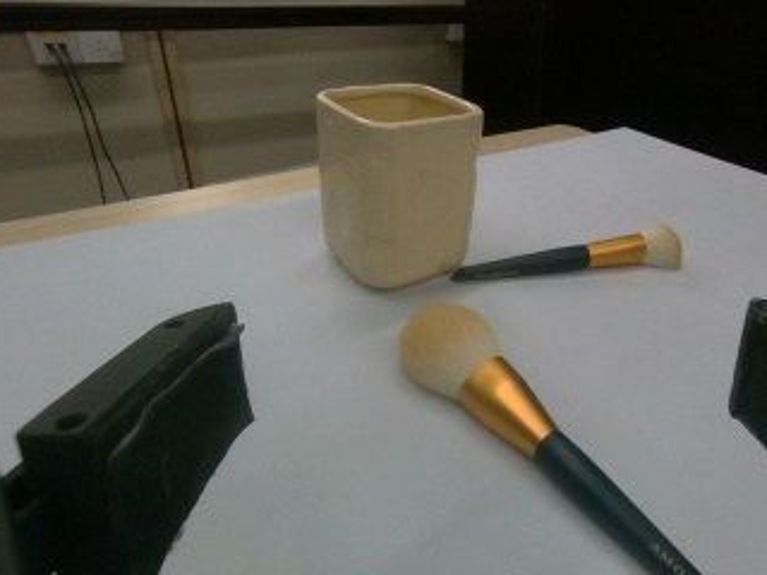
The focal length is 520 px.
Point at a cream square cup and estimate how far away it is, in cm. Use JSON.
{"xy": [399, 132], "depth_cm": 27.2}
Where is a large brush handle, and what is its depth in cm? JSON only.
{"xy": [571, 470], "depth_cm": 20.8}
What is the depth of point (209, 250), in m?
0.36
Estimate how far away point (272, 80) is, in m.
1.46
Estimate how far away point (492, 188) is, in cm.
48.9
